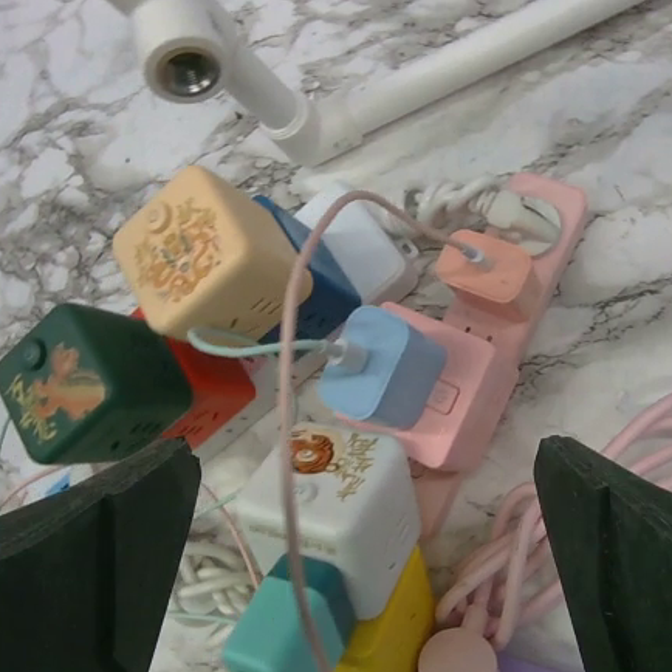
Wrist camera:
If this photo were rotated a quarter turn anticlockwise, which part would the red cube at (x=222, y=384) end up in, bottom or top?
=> bottom
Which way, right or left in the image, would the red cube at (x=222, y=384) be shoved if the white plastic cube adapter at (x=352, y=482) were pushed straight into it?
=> left
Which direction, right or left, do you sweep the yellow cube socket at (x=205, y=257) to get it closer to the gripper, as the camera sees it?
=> right
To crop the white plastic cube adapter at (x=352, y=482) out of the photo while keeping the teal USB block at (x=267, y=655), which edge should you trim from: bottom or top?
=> top
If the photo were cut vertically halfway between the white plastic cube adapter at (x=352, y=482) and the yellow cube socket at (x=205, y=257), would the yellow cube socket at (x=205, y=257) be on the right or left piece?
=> left
